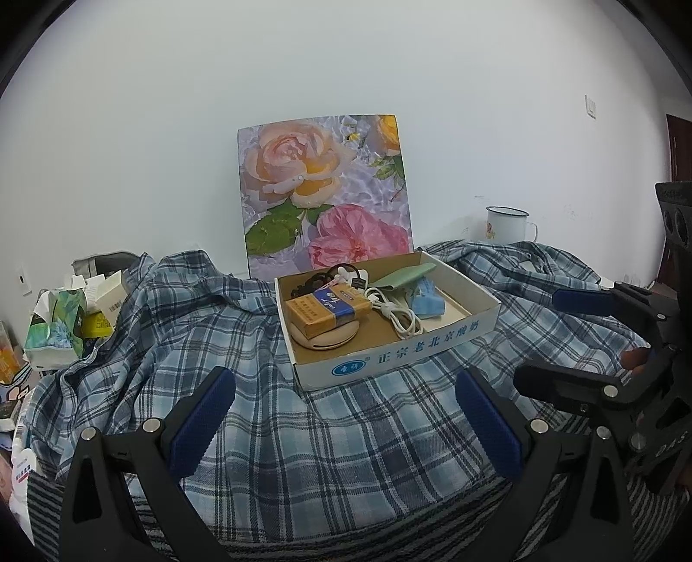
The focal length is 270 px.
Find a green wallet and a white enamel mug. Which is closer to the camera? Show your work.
Green wallet: at (405, 276), depth ≈ 33.5 cm
White enamel mug: at (505, 227), depth ≈ 48.5 cm
Depths: 33.5 < 48.5
Closer: green wallet
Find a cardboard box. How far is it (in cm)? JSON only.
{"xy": [376, 350], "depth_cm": 22.8}
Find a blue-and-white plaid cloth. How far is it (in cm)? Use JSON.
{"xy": [294, 465], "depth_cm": 15.3}
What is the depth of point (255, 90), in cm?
38.8
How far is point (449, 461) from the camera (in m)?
0.149
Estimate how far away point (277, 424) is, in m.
0.185
